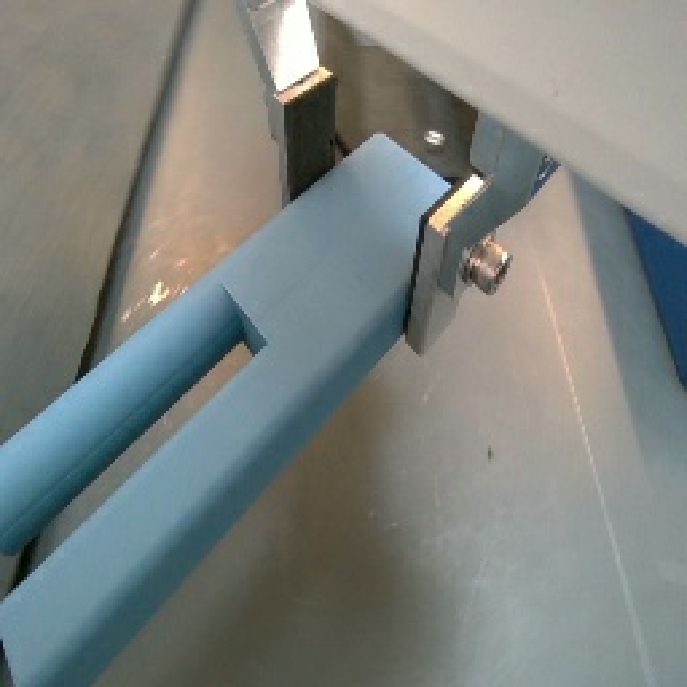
Straight-line distance, the surface at (350, 648) to the surface at (452, 173): 9 in.
The distance of the surface at (148, 586) from the surface at (454, 100) is about 12 in.
The range from the camera to the surface at (589, 63) is 2 in.
The distance from the surface at (151, 505) to the surface at (589, 63) is 4 in.
Out of the surface at (454, 100) and the surface at (151, 505), the one further from the camera is the surface at (454, 100).
